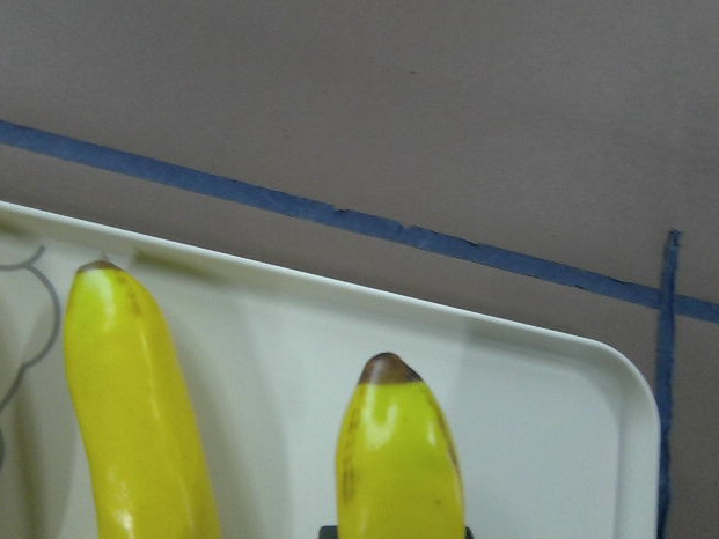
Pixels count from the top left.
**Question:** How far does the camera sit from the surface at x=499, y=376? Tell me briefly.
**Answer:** Close to 25.2 centimeters.

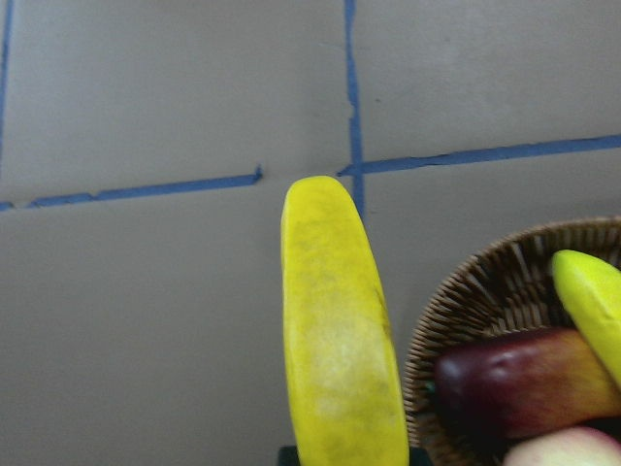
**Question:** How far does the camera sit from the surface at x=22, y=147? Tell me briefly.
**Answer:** Close to 48.2 centimeters.

